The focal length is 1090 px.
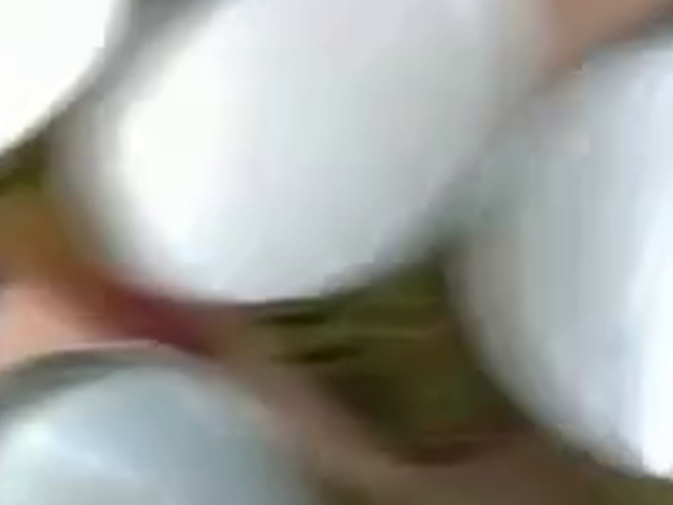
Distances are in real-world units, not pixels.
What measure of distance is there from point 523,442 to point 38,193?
112mm

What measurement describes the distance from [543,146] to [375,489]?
11.0 cm

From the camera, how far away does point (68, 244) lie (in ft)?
0.627

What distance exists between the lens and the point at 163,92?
0.164 meters

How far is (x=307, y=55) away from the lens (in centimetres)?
15.9

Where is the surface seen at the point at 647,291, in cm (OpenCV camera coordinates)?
(3.7, 0.5, 13.4)

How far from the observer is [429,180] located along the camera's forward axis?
0.145 m

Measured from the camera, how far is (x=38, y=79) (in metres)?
0.170

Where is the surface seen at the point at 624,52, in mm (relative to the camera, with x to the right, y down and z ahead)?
(36, -25, 146)

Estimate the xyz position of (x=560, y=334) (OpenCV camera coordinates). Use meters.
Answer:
(0.027, 0.010, 0.134)

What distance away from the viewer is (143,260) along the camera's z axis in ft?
0.503

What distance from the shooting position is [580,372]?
131mm

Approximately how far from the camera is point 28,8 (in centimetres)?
17.7

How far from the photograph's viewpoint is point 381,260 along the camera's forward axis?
14.3cm
